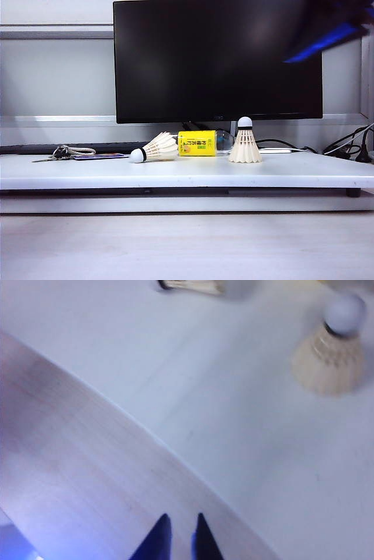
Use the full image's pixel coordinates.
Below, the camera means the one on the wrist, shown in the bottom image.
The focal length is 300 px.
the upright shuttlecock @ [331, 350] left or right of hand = right
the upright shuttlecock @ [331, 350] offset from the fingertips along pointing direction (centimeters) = 15.8
